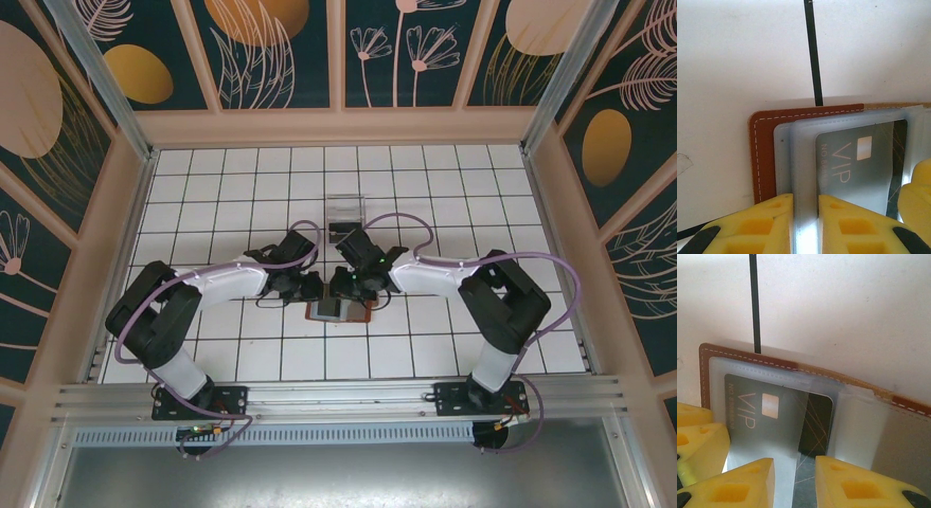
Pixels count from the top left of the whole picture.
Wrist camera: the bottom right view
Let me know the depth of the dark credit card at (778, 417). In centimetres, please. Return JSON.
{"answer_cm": 10.4}
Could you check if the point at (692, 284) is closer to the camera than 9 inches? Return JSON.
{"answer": true}
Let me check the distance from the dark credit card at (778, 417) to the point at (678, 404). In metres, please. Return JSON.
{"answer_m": 0.059}
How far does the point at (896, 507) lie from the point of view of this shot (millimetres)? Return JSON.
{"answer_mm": 57}
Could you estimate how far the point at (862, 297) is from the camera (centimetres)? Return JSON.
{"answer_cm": 8.6}
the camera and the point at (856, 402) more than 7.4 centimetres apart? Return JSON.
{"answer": true}
